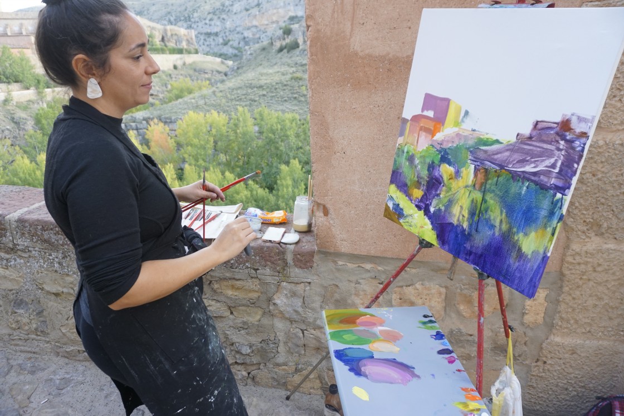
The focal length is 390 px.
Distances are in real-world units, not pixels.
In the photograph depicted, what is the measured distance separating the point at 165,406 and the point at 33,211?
144 cm

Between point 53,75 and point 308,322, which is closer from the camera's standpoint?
point 53,75

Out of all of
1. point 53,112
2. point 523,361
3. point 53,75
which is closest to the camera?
point 53,75

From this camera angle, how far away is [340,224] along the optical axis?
1.71 meters

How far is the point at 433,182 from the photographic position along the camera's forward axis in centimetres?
120

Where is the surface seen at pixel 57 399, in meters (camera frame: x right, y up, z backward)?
(-1.28, -0.96, -1.94)

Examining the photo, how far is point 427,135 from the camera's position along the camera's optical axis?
3.95 ft

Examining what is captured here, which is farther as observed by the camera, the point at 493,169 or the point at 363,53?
the point at 363,53

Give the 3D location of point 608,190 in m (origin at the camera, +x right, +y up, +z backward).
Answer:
(1.04, 0.06, -1.35)

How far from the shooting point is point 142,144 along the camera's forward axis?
8820 millimetres

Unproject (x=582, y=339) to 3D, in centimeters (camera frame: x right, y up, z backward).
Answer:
(112, -54, -159)

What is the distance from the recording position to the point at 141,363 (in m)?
1.05

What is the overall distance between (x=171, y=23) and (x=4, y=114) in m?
27.2

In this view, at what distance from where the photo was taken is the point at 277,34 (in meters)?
23.2

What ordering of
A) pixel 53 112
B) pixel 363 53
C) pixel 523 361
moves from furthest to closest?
pixel 53 112 > pixel 523 361 > pixel 363 53

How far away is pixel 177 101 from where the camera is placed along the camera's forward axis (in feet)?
44.4

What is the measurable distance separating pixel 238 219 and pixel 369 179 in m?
0.69

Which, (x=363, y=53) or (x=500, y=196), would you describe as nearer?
(x=500, y=196)

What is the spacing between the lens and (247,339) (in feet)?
6.50

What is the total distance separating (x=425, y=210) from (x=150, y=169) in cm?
82

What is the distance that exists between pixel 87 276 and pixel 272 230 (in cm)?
110

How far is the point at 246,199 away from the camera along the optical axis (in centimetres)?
440

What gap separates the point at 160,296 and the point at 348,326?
24.6 inches
